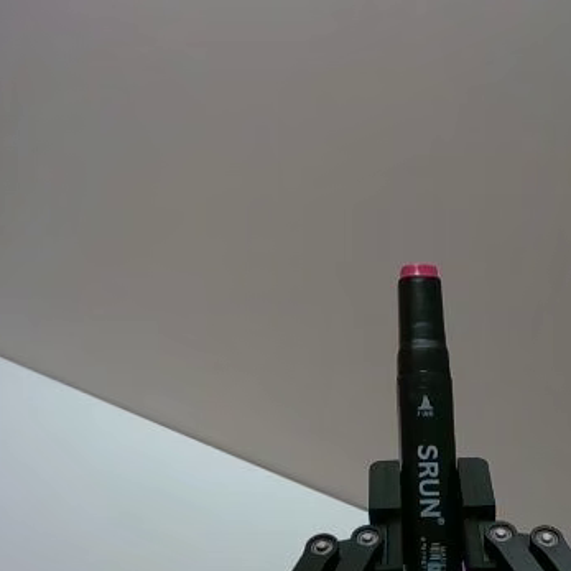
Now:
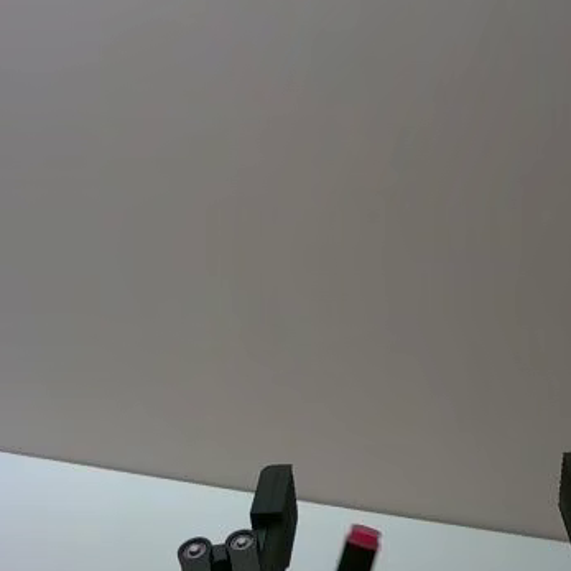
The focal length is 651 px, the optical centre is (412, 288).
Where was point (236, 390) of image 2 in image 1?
[376, 396]
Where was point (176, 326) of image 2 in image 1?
[328, 316]
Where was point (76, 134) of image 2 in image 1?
[266, 102]
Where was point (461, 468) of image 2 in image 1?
out of view
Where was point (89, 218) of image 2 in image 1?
[262, 189]
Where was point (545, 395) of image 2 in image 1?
out of view
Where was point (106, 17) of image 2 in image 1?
out of view
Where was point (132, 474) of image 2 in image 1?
[252, 462]
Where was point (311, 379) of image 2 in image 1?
[462, 400]
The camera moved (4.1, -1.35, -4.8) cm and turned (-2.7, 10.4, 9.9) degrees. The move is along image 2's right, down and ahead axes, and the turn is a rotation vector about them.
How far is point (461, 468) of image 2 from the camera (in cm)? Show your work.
Same point in image 1: out of view, so can't triangulate
Depth by eye ≈ 48.1 cm
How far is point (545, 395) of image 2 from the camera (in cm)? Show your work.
Same point in image 1: out of view, so can't triangulate
Depth by eye ≈ 45.0 cm
